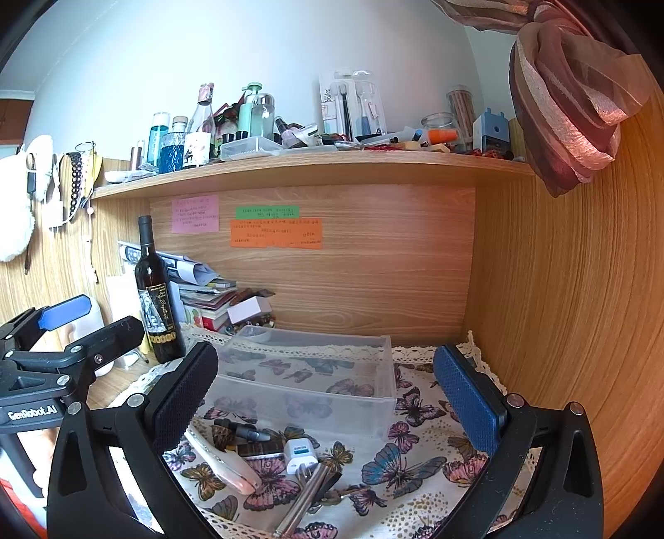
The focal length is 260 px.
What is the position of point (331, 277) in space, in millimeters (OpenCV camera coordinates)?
(11, 5, 528)

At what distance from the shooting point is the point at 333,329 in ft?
1.811

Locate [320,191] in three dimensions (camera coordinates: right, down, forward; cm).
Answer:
(-1.2, -16.4, 48.7)

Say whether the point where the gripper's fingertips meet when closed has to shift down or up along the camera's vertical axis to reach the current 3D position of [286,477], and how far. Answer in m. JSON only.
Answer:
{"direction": "down", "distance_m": 0.187}

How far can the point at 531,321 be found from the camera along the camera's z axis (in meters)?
0.249

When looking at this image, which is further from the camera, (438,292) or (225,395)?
(438,292)

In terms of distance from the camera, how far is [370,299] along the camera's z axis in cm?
52.5

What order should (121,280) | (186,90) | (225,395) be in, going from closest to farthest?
(225,395)
(121,280)
(186,90)

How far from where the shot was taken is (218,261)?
558 millimetres

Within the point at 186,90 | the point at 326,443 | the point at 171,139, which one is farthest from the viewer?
the point at 186,90

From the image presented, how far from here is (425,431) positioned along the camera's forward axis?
0.913 ft

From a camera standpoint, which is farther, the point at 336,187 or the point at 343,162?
the point at 336,187

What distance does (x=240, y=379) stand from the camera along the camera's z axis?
0.937ft

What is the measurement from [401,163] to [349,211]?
23.1 centimetres

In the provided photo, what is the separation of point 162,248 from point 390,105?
647 mm

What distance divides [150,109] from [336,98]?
56.9 centimetres

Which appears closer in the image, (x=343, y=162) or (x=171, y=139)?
(x=343, y=162)

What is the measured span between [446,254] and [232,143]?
0.431 m

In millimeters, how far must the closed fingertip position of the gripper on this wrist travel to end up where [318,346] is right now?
357

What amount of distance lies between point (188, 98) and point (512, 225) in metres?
0.773

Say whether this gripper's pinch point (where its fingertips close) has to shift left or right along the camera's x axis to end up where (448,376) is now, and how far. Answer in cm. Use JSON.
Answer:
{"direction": "right", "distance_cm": 5.0}

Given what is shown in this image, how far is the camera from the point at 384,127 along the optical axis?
0.410m

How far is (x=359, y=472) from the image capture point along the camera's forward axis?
0.732ft

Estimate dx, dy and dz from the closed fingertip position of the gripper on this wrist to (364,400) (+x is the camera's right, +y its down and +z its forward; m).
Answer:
(0.041, 0.103, 0.130)

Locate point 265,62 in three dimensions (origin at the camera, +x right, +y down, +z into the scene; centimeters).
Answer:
(-14.7, -51.3, 44.8)

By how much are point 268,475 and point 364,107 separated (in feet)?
1.931

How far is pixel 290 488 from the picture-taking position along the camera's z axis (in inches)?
7.85
